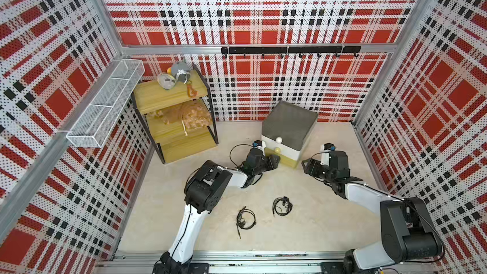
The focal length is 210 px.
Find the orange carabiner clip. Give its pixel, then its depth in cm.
(194, 93), 87.0 cm
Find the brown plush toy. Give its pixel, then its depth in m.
(194, 115), 0.899 m
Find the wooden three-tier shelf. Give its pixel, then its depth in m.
(177, 124), 0.968 m
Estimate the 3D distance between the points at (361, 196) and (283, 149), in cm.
40.9
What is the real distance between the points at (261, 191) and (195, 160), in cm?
38.9
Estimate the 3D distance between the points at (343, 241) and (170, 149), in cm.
91.3
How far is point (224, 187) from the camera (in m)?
0.611
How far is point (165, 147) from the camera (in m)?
1.122
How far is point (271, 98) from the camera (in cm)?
117.9
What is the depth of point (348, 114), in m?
1.237
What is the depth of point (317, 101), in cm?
119.1
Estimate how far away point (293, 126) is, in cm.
92.8
